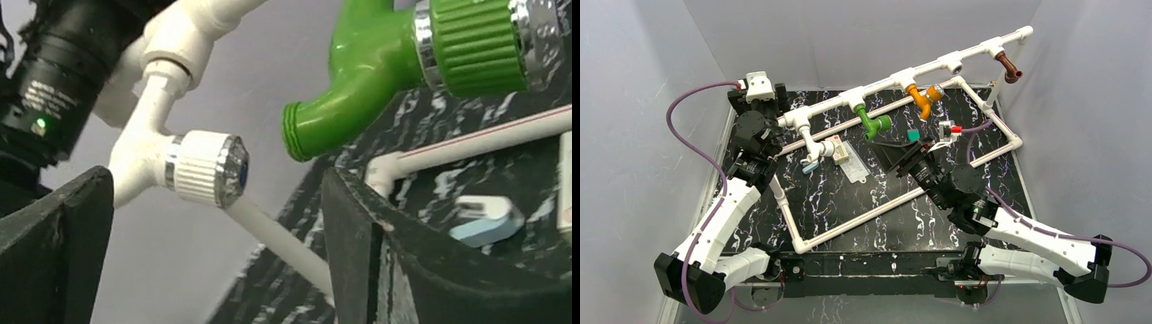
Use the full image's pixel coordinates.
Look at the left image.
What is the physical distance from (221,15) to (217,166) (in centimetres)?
10.0

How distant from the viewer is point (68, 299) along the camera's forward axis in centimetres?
11.1

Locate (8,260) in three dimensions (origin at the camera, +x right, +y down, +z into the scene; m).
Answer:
(-0.044, 0.015, 0.082)

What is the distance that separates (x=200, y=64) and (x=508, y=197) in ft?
1.29

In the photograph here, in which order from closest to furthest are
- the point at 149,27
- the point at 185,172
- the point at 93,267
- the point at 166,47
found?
the point at 93,267 < the point at 185,172 < the point at 166,47 < the point at 149,27

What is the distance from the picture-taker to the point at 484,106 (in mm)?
674

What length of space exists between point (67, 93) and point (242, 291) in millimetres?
519

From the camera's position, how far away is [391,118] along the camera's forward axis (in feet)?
2.57

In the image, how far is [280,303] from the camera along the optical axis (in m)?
0.71

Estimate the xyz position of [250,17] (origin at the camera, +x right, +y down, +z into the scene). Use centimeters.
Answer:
(-5.7, -22.7, 82.7)

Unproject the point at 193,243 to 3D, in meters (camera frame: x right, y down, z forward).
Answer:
(-0.145, 0.126, 0.836)

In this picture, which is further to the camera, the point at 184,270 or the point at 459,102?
the point at 184,270

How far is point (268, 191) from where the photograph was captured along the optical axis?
0.89 m

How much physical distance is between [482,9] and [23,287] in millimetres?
130

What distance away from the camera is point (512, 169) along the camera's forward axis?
1.937 ft

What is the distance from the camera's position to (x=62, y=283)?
10.7cm

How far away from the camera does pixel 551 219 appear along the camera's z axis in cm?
52.6

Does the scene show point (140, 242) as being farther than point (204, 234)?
No

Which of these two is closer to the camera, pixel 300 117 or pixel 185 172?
pixel 300 117

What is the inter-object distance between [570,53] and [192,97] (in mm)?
496

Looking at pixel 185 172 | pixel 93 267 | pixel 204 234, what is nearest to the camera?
pixel 93 267

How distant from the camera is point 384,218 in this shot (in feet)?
0.34

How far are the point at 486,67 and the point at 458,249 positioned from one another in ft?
0.25
